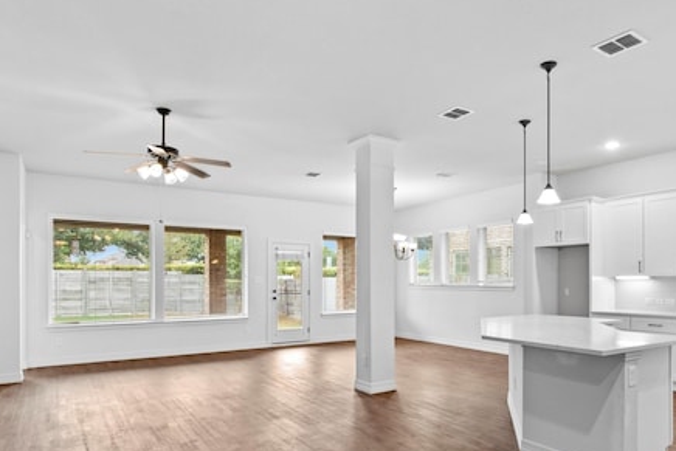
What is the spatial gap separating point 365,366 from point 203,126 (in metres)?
3.31

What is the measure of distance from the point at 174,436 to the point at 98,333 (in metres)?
4.85

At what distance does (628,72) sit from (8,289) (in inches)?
300

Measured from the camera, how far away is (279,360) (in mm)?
8286

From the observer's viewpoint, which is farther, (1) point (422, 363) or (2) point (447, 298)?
(2) point (447, 298)

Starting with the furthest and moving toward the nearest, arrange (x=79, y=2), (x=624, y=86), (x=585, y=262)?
(x=585, y=262)
(x=624, y=86)
(x=79, y=2)

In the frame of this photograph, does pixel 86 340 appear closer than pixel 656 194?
No

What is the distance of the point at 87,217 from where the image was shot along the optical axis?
28.3 feet

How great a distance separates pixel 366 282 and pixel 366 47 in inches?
113

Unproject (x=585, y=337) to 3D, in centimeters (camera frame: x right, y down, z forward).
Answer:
(173, 78, 318)

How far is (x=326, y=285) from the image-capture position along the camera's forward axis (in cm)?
1065

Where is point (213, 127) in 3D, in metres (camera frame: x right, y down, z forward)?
(-1.36, -1.08, 5.77)

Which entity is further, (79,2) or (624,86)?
(624,86)

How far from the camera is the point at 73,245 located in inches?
337

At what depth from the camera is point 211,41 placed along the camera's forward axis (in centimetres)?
370

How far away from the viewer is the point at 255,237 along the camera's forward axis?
9924 millimetres

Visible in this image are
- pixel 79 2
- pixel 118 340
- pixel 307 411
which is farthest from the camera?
pixel 118 340

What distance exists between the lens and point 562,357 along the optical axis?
10.6ft

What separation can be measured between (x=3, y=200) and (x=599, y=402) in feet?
24.2

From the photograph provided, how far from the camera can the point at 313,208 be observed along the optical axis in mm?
10592

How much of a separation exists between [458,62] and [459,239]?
6228 mm

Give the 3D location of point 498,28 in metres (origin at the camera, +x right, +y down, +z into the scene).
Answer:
(1.10, -1.33, 3.29)

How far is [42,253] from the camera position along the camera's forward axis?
8.29 meters
